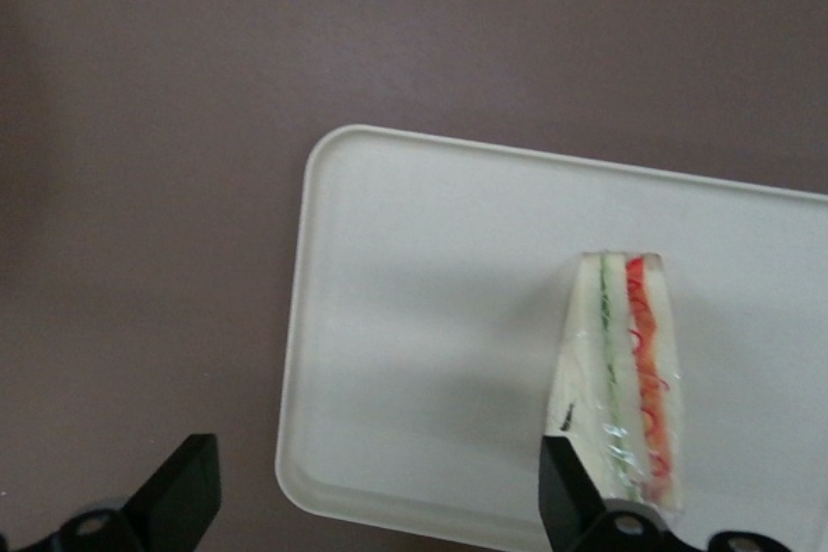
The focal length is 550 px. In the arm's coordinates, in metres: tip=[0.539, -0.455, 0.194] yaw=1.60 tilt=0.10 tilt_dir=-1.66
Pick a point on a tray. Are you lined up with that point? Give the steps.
Tray: at (440, 245)
Spot straight below the gripper: (432, 303)
Offset right in the picture ~ 0.005 m
Offset up in the picture ~ 0.037 m
Picture right, in the arm's axes = (cos(yaw), sin(yaw)) = (cos(1.60), sin(1.60)) = (-0.029, 1.000)
Picture up, in the arm's axes = (-sin(yaw), cos(yaw)) = (-1.000, -0.029)
Move = offset right * picture right + offset up * picture up = 0.005 * (-0.029, 1.000) + 0.037 * (-1.000, -0.029) = (-0.037, 0.004) m
New position = tip + move = (0.539, -0.455) + (-0.037, 0.004) = (0.502, -0.451) m
Distance to move = sqrt((-0.037)**2 + 0.004**2) = 0.037 m
Lined up (within 0.02 m)? 0.037 >= 0.02, so no
